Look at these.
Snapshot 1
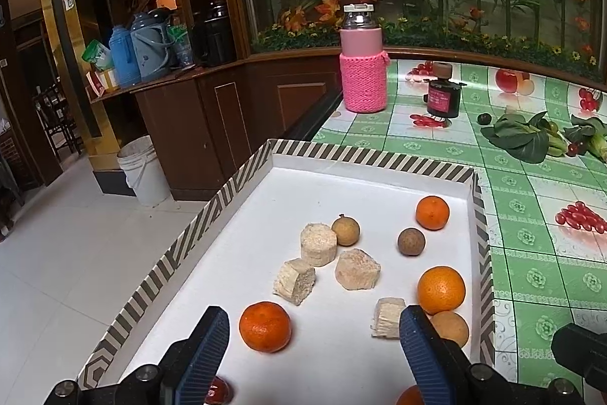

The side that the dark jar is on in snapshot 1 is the right.
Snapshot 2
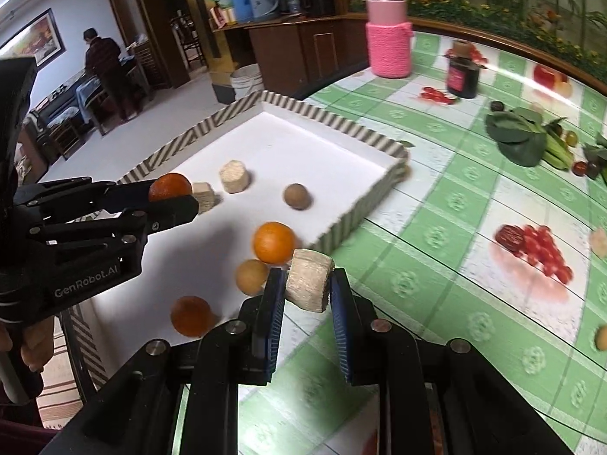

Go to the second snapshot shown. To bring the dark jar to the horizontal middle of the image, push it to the left.
